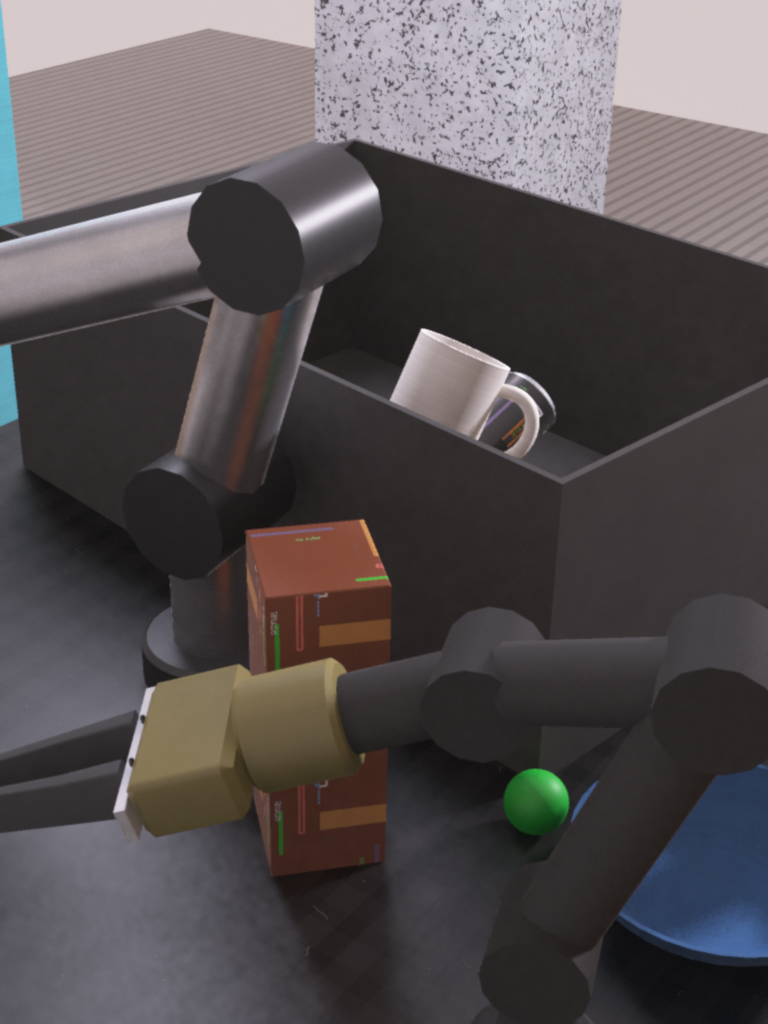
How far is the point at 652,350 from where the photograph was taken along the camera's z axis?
1320 millimetres

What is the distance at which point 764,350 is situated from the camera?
1.237 metres

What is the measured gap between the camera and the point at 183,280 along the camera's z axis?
35.53 inches

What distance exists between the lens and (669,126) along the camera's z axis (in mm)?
5816

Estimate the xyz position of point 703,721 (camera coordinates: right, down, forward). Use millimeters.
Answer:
(128, 84, 621)

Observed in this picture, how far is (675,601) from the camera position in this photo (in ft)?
3.406

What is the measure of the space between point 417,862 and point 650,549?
24.7 cm

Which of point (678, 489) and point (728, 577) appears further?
point (728, 577)

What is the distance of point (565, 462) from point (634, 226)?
0.726 ft

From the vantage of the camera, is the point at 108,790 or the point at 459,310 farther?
the point at 459,310

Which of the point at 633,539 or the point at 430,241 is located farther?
the point at 430,241

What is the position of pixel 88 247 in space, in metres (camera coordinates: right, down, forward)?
(-0.174, -0.156, 0.912)

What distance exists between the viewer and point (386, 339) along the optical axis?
5.134ft

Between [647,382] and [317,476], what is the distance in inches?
15.70

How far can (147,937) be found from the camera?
0.874m

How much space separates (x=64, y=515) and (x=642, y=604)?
20.62 inches

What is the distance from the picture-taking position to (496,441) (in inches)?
45.16

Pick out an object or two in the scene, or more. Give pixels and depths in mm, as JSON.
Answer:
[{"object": "box", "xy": [304, 622], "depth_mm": 835}]
